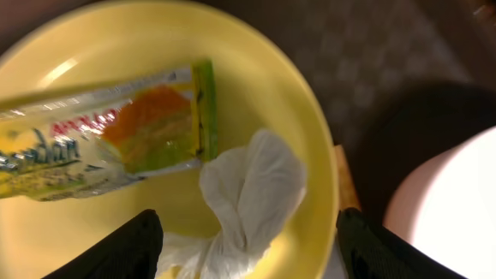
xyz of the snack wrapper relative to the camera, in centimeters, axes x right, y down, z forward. -9.0, 1.1, 14.1
